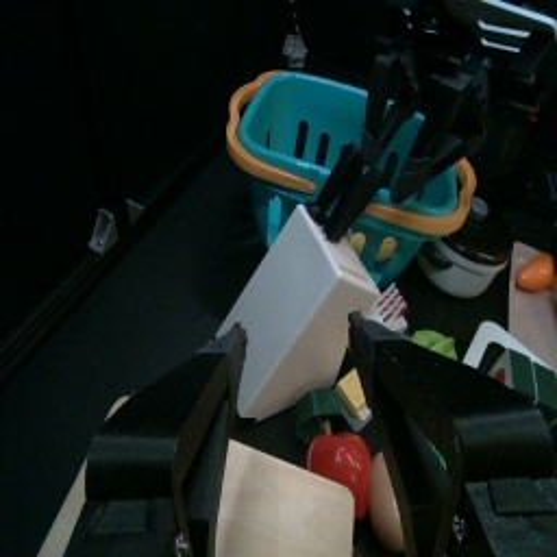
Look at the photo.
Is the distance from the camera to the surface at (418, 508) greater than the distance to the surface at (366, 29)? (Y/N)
N
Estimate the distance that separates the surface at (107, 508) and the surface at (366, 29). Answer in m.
0.830
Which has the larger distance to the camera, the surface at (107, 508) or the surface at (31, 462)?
surface at (31, 462)
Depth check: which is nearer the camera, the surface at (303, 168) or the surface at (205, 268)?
surface at (303, 168)
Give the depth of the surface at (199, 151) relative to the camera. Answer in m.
0.506
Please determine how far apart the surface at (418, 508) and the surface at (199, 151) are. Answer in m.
0.478
